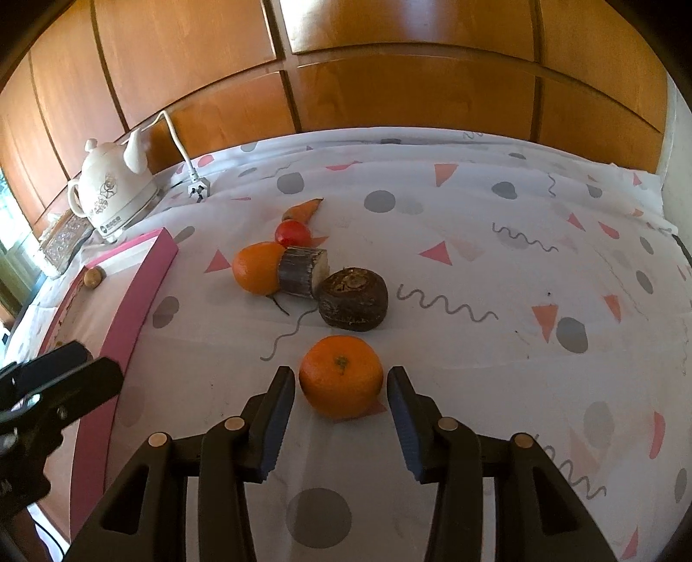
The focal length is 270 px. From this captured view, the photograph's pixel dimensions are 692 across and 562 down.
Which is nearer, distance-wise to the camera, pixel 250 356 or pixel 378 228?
pixel 250 356

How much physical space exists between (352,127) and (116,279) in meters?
0.393

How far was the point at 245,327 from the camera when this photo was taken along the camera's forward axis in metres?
0.169

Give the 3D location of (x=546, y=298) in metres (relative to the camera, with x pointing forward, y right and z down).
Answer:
(0.150, 0.149, -0.003)

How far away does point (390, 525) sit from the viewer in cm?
8.5

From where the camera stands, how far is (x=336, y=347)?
116mm

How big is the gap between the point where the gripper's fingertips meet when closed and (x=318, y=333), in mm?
37

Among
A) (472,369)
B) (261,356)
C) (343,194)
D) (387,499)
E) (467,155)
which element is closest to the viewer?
(387,499)

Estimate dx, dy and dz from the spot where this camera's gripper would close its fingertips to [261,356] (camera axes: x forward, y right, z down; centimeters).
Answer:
(2.4, -4.8, -0.4)

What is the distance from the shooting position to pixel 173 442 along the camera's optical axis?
6.6cm

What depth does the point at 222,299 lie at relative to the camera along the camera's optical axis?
0.617 feet

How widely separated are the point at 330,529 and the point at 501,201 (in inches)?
11.68

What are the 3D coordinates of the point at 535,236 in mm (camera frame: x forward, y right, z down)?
(188, 177, -59)

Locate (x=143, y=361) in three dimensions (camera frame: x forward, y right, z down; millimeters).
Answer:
(158, -148, 45)

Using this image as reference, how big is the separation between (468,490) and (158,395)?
179 millimetres

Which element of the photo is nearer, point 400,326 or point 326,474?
point 326,474

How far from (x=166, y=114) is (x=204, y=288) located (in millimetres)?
328

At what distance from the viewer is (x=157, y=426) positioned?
12.6cm

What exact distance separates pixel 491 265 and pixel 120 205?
0.516 metres

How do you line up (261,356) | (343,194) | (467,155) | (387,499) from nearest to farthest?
(387,499) < (261,356) < (343,194) < (467,155)

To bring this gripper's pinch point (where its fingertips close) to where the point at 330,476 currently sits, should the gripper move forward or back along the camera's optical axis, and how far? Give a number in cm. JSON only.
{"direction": "back", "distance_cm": 2.4}

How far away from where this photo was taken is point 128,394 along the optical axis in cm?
14.1

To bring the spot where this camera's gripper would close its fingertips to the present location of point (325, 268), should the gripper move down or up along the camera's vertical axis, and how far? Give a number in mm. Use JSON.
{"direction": "up", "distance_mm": 57}

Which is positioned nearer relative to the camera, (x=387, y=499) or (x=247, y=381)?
(x=387, y=499)

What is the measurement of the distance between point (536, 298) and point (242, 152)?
0.430m

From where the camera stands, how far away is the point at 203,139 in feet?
1.231

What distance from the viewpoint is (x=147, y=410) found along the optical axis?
132 mm
